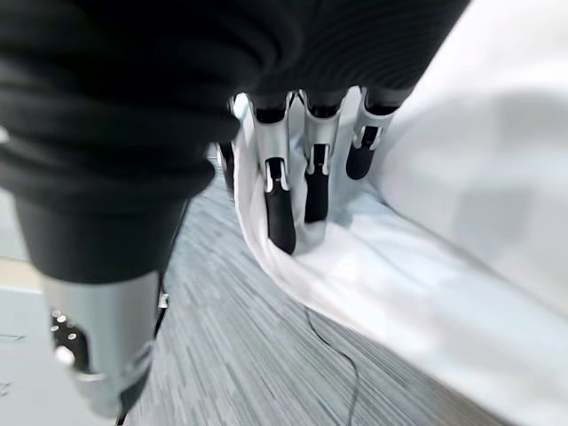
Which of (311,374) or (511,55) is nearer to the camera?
(511,55)

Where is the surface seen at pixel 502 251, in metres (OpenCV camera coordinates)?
(0.128, 0.014, 0.155)

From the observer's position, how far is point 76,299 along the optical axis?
6.3cm

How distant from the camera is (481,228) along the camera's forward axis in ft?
0.532

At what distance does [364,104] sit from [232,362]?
122.2cm

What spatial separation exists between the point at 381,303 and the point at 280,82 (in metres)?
0.125

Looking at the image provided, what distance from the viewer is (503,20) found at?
18.5cm

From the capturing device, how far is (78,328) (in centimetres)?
6.7

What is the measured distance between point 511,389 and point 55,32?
7.46 inches

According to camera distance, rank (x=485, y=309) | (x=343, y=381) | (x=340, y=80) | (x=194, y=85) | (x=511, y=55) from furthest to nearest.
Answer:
(x=343, y=381), (x=511, y=55), (x=485, y=309), (x=340, y=80), (x=194, y=85)

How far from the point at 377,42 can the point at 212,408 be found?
55.08 inches

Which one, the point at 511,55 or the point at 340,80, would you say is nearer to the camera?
the point at 340,80

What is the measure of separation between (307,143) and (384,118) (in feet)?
0.133

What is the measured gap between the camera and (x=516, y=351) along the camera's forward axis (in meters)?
0.122

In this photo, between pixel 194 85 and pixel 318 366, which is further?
pixel 318 366

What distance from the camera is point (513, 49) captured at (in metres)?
0.180

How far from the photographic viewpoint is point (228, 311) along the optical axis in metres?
1.304

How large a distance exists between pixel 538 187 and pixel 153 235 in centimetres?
18.9

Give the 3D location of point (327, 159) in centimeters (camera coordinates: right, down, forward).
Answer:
(3.1, -3.7, 15.3)

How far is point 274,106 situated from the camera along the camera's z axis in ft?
0.396

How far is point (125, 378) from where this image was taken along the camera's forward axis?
7.5cm

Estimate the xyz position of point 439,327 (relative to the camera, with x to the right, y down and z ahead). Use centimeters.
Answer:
(8.2, 4.9, 13.7)

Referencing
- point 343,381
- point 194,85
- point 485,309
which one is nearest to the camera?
point 194,85
